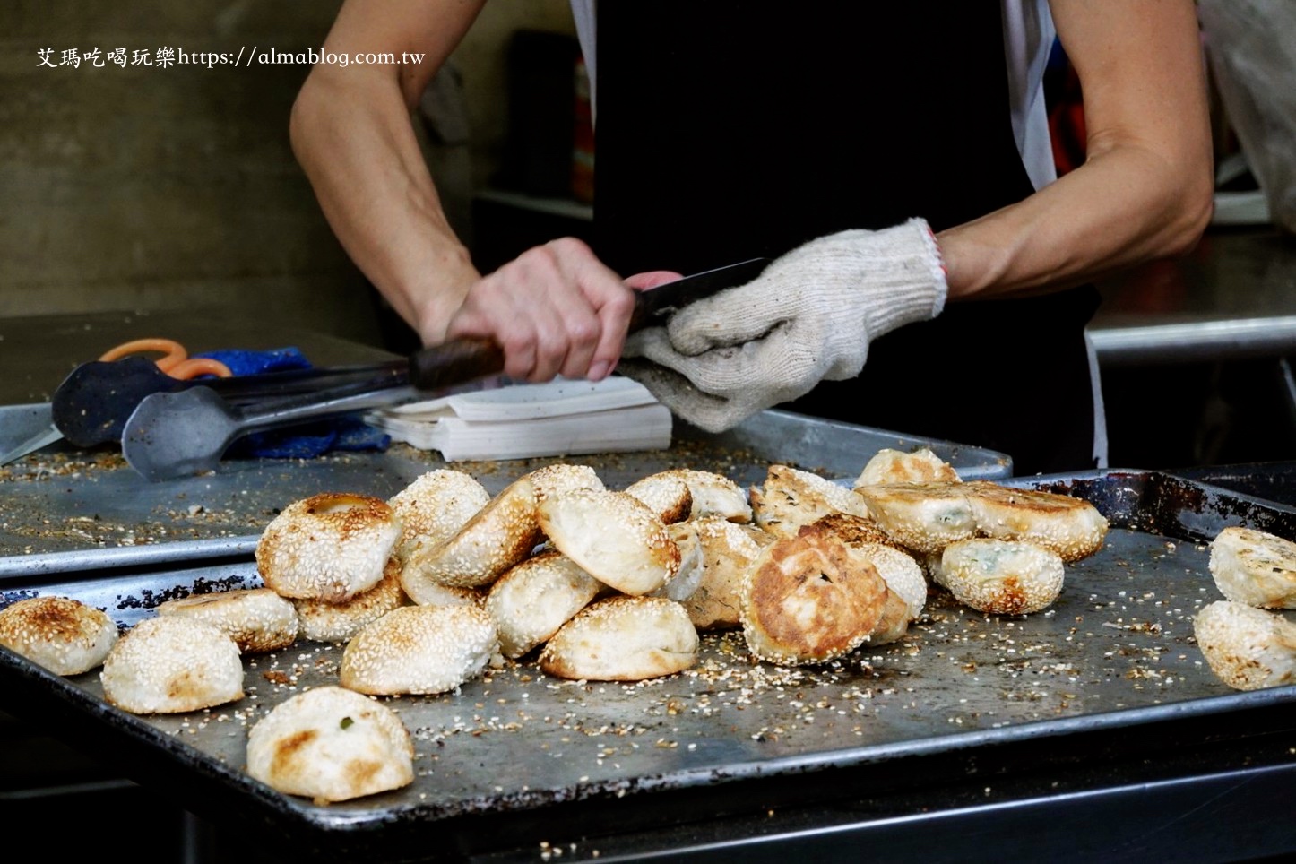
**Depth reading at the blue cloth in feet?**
4.5 ft.

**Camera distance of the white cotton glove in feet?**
4.0 ft.

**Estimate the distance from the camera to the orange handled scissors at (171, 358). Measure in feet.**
4.9 ft.

